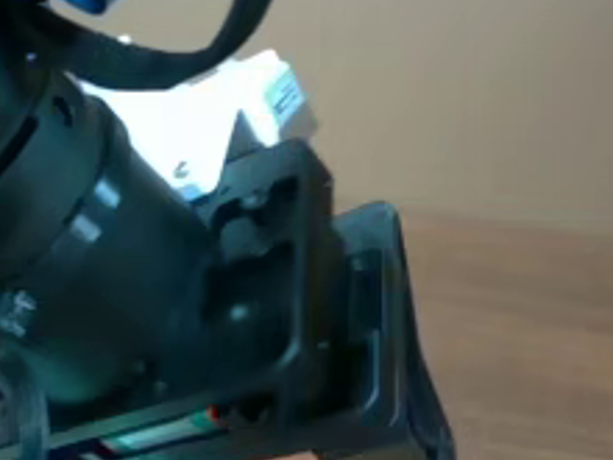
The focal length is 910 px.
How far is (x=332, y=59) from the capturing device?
59.7cm

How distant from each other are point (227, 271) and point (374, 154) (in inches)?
17.79

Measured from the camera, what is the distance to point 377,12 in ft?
1.913

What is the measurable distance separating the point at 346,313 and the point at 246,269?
23 mm

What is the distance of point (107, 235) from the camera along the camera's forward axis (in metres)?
0.162

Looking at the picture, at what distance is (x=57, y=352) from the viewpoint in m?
0.168

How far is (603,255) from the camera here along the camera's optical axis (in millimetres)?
626

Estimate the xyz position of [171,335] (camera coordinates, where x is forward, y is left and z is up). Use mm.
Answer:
(177, 27, -21)

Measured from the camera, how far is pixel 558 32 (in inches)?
23.25

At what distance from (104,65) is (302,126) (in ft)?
0.415

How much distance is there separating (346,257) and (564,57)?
0.444 meters

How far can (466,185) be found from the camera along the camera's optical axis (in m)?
0.638

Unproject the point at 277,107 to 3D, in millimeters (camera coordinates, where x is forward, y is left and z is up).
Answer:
(259, 9, 35)

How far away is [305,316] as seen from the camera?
0.172 m

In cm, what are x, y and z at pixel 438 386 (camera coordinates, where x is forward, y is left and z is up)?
(45.8, -6.4, -7.7)

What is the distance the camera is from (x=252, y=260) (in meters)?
0.184

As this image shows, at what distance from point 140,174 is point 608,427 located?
345 millimetres
